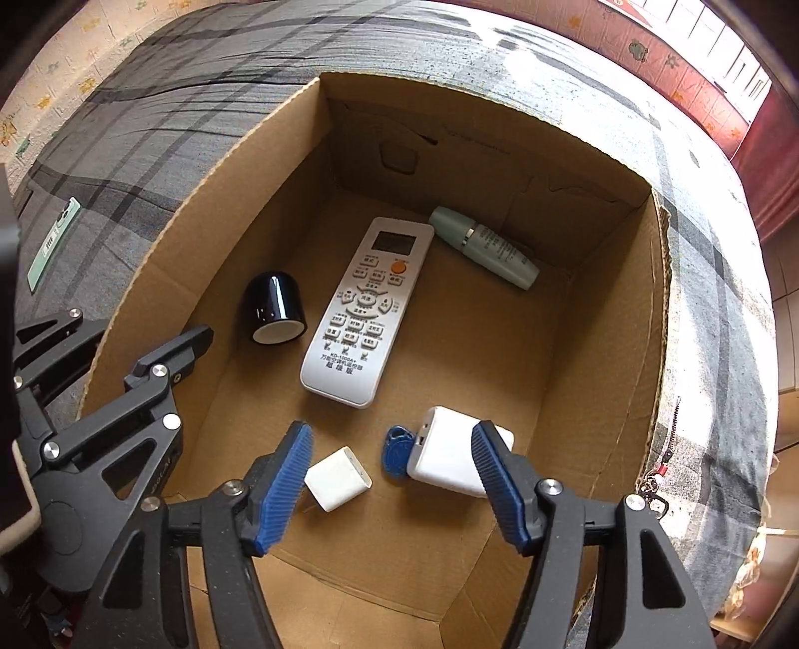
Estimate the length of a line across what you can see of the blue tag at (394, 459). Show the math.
Real size ~ 3.2 cm
Edges: (391, 478), (402, 426)
Size in pixels = sqrt((402 - 391)**2 + (478 - 426)**2) = 53 px
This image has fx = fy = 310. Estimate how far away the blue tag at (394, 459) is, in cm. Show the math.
Distance = focal length * real size / size in pixels = 310 * 3.2 / 53 = 18.7 cm
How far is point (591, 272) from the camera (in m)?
0.180
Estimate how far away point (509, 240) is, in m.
0.210
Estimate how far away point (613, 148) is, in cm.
26.3
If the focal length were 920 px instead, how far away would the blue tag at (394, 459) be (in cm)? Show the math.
Distance = focal length * real size / size in pixels = 920 * 3.2 / 53 = 55.5 cm
